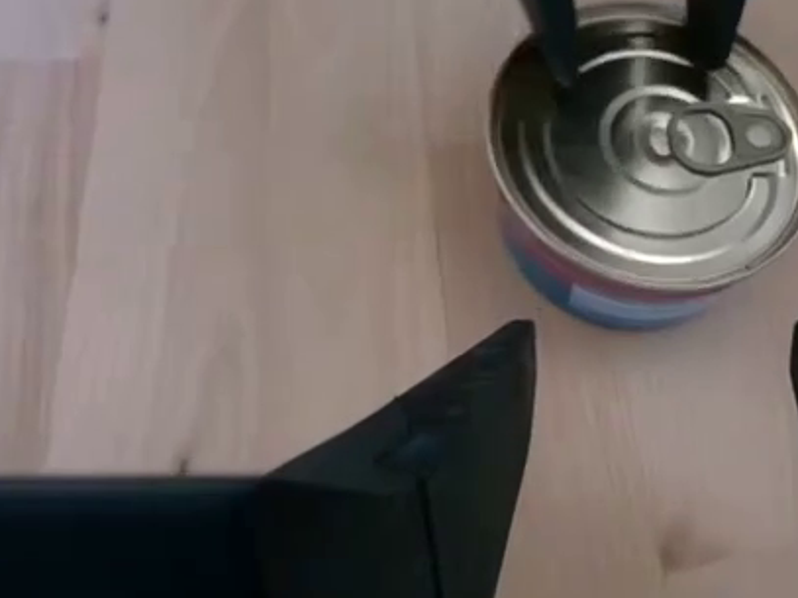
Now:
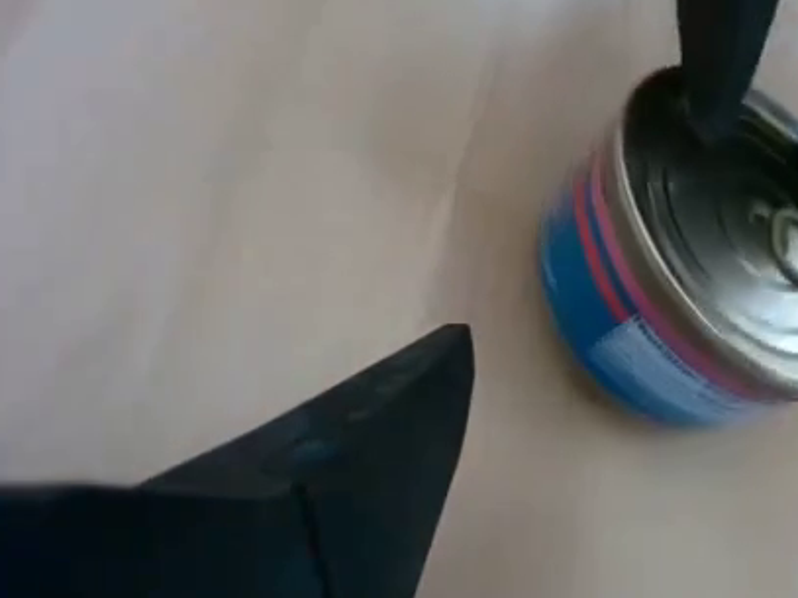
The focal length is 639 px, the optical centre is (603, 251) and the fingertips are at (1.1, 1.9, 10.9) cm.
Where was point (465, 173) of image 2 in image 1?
[430, 135]
